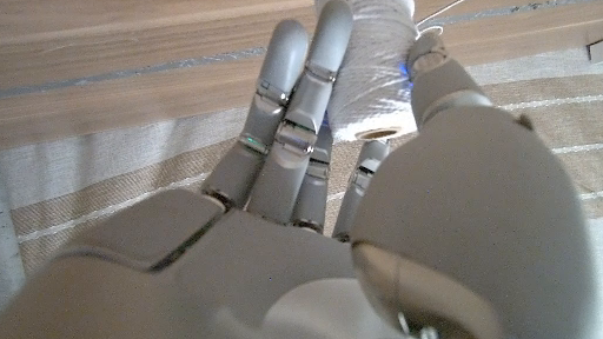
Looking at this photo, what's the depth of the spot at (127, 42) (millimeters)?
227mm.

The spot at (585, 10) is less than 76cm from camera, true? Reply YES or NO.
YES.

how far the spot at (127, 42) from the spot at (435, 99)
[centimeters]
24.8cm.

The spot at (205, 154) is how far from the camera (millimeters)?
533mm.

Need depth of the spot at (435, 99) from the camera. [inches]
3.2in.

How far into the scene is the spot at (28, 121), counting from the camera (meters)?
0.388m.

